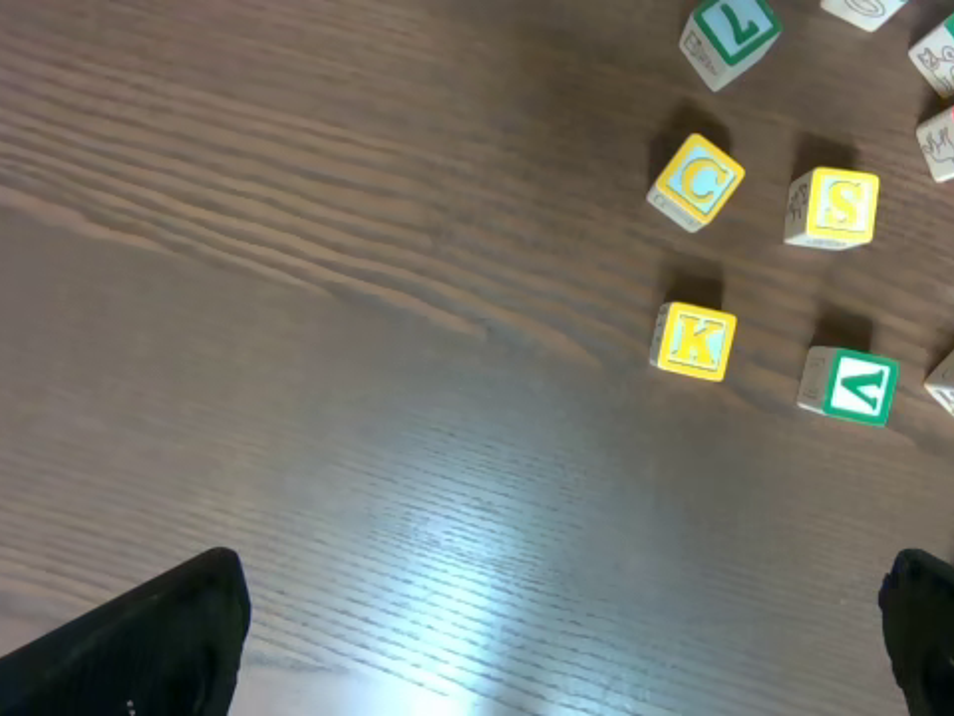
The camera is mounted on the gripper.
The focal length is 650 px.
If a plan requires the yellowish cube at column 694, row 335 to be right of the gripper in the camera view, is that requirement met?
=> Yes
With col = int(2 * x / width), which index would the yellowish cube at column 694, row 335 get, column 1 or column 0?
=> Column 1
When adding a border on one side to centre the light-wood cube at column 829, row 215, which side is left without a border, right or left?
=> Left
